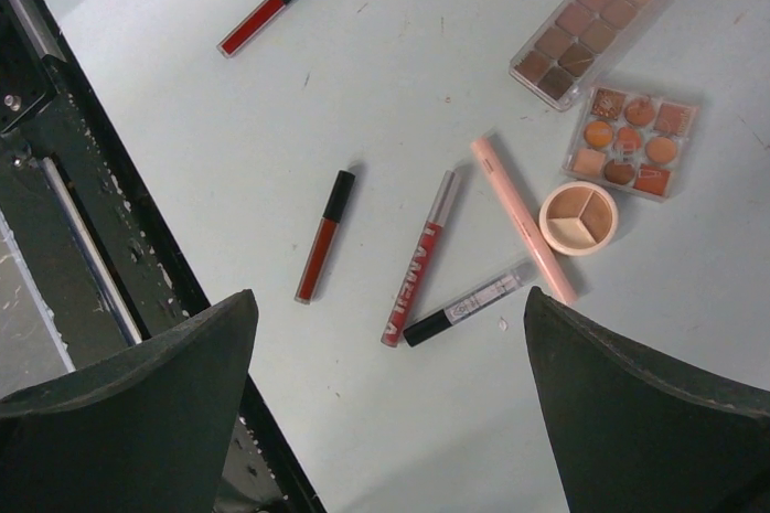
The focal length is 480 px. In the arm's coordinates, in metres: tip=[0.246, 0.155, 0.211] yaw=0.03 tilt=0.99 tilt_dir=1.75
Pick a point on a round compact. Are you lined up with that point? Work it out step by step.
Round compact: at (579, 215)
Where the gripper would land if lowered vertically: (453, 294)
Offset right in the picture ≈ 0.087 m
Offset up in the picture ≈ 0.052 m
Picture right, in the arm's axes = (cos(yaw), sin(yaw)) = (cos(0.03), sin(0.03)) = (1.000, 0.030)
Picture up, in the arm's axes = (-sin(yaw), cos(yaw)) = (-0.030, 1.000)
Move = offset right × picture right + offset up × picture up = 0.087 × (1.000, 0.030) + 0.052 × (-0.030, 1.000) = (0.085, 0.055) m
Goal = tip + move = (0.246, 0.155) + (0.085, 0.055) = (0.331, 0.210) m
Length of the move = √(0.085² + 0.055²) = 0.101 m
Lined up (within 0.02 m)? 0.101 ≥ 0.02, so no
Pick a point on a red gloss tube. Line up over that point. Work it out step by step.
Red gloss tube: at (446, 195)
Where the gripper would land if lowered vertically: (453, 294)
Offset right in the picture ≈ -0.003 m
Offset up in the picture ≈ 0.070 m
Picture right, in the arm's axes = (cos(yaw), sin(yaw)) = (cos(0.03), sin(0.03)) = (1.000, 0.030)
Picture up, in the arm's axes = (-sin(yaw), cos(yaw)) = (-0.030, 1.000)
Move = offset right × picture right + offset up × picture up = -0.003 × (1.000, 0.030) + 0.070 × (-0.030, 1.000) = (-0.005, 0.070) m
Goal = tip + move = (0.246, 0.155) + (-0.005, 0.070) = (0.241, 0.225) m
Length of the move = √((-0.005)² + 0.070²) = 0.070 m
Lined up to begin with (within 0.02 m)? 0.070 ≥ 0.02, so no
